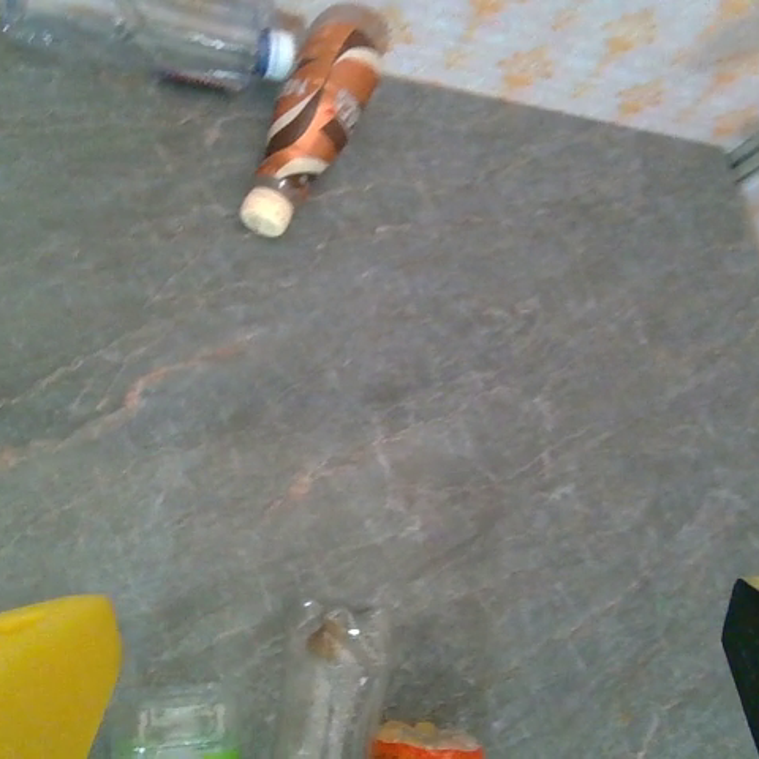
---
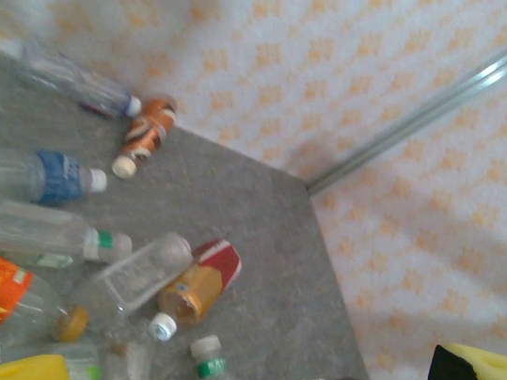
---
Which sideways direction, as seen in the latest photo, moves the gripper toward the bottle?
left
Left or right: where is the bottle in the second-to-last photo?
left
